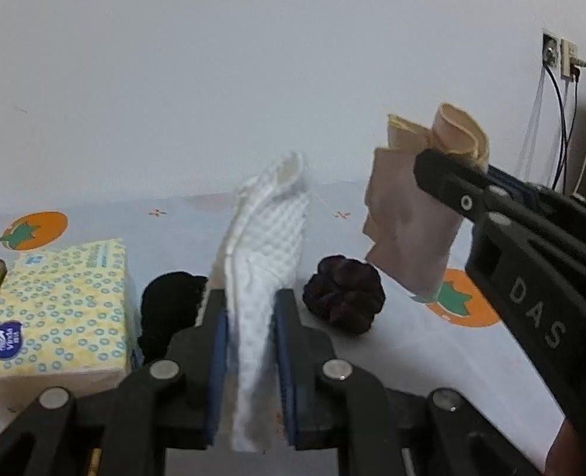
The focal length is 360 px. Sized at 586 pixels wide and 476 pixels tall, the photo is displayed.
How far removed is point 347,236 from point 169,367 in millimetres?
306

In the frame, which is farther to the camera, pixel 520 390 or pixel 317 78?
pixel 317 78

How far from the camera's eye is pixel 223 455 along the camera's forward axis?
0.500 ft

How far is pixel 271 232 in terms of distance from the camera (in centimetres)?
12.8

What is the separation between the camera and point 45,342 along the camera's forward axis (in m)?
0.136

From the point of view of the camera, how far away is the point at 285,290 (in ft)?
0.390

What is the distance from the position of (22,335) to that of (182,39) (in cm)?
34.3

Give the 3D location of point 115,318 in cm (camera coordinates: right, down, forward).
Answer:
(-8.6, 4.1, 16.1)

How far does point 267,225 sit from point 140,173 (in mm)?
333

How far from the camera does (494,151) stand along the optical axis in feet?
1.982

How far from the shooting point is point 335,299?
231mm

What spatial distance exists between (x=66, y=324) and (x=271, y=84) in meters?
0.356

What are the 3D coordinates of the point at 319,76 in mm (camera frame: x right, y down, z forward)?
(37, -200, 425)

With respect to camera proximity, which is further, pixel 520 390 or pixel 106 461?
pixel 520 390

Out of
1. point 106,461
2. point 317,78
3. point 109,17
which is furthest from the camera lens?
point 317,78

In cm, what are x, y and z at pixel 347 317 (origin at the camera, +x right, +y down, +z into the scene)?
(3.5, 5.0, 22.5)

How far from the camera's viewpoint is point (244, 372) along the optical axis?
0.101 m

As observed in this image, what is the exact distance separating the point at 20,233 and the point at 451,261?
0.455 metres

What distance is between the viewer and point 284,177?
13.5 cm

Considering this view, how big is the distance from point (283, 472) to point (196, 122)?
14.54 inches

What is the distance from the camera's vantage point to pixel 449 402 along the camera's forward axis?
6.8cm

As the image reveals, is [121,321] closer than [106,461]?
No

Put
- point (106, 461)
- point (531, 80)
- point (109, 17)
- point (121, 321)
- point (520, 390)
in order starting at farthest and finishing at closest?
point (531, 80) > point (109, 17) > point (520, 390) > point (121, 321) > point (106, 461)
